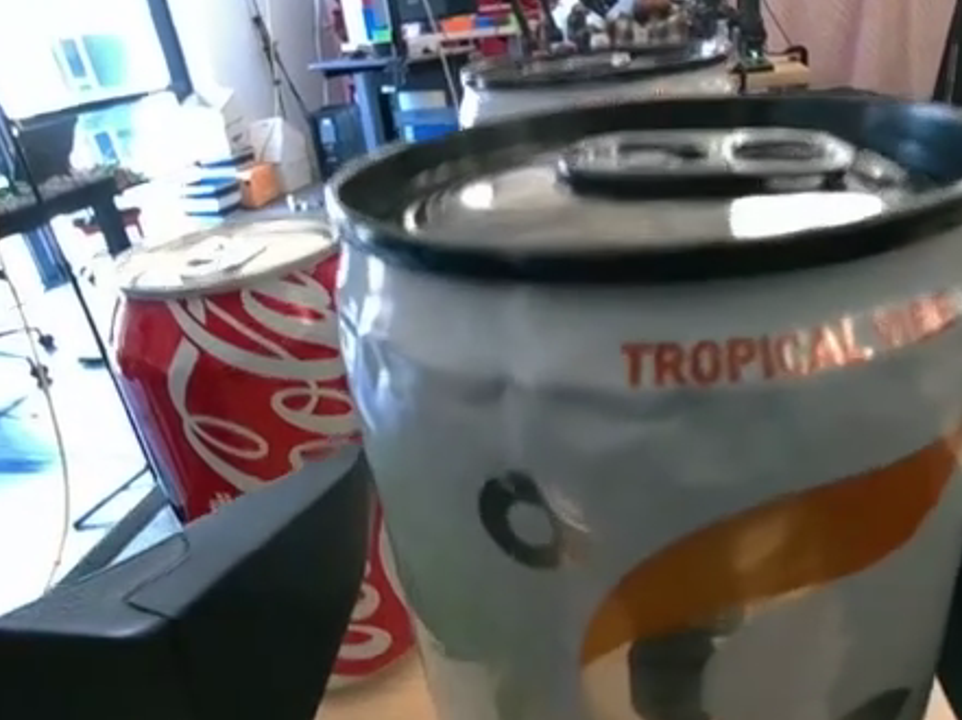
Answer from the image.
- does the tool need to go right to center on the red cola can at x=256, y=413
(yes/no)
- No.
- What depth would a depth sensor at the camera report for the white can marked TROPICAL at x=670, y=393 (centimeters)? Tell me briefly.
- 5.3 cm, roughly.
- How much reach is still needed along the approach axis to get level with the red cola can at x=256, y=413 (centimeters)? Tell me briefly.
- Estimated 4.2 cm.
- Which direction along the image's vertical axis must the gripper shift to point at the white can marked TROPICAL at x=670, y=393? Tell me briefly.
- Up in the wrist-cam view.
